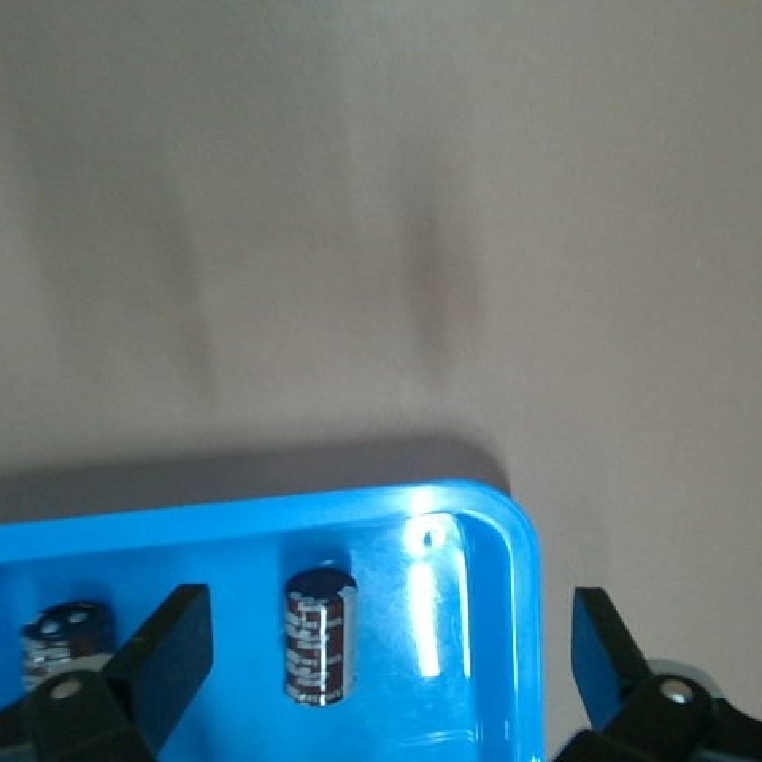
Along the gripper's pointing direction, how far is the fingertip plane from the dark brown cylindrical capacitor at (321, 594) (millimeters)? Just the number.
75
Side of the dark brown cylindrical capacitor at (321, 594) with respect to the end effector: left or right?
left
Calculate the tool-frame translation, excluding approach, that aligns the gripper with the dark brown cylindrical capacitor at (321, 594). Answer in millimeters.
left: 33, down: 26
